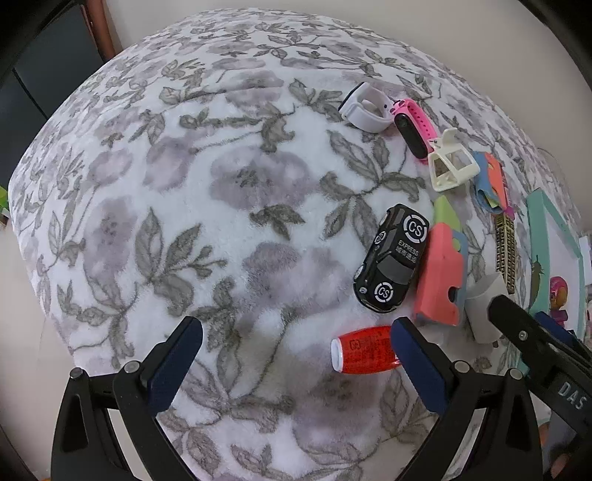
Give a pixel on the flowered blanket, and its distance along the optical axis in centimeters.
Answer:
[184,207], 14.6 centimeters

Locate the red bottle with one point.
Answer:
(365,350)

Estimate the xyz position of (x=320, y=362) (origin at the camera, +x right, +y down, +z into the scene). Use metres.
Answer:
(0.016, 0.065, 0.125)

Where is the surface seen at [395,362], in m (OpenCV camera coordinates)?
(0.058, 0.062, 0.111)

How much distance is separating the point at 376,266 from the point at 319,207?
2.19 inches

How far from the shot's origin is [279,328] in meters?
0.129

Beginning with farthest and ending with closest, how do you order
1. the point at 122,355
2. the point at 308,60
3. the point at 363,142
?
1. the point at 308,60
2. the point at 363,142
3. the point at 122,355

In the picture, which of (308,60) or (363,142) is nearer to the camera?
(363,142)

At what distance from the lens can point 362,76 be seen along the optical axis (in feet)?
0.669

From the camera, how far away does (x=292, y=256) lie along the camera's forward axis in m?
0.142

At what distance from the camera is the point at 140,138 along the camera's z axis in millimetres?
163

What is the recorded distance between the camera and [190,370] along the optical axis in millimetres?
118

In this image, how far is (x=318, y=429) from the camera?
11.2cm

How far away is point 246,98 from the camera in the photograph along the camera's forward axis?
180 millimetres

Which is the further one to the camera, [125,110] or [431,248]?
[125,110]

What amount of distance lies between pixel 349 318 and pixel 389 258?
0.144 ft

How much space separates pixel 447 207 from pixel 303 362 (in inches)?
6.10

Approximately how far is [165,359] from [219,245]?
0.274 feet

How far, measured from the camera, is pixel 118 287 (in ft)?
0.417
